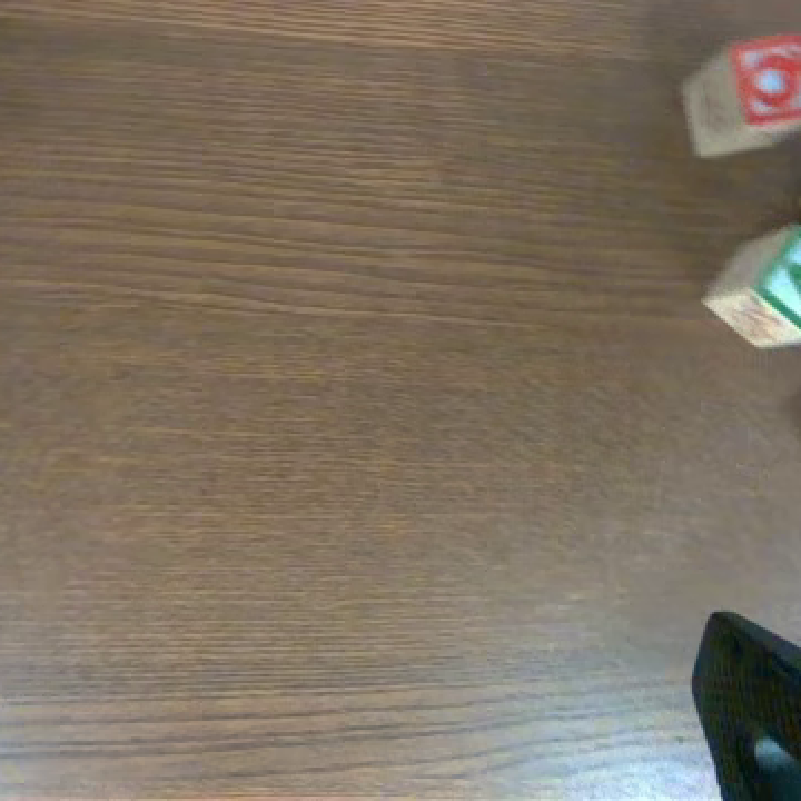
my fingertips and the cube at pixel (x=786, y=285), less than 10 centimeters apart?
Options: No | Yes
No
